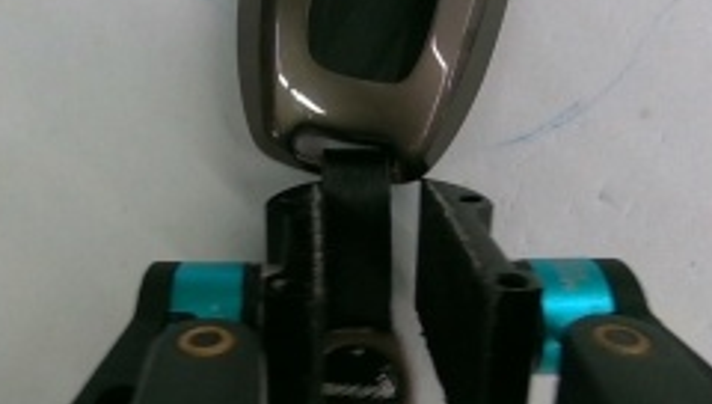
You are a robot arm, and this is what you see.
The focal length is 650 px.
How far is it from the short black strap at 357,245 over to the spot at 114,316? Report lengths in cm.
I'd say 5.0 cm.
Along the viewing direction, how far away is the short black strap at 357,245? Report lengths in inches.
3.3 in.
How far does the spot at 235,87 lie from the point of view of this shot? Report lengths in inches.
4.3 in, roughly.
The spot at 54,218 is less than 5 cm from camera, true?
no
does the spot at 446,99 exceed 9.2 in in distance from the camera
no
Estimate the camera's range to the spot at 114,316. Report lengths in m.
It's roughly 0.109 m from the lens.
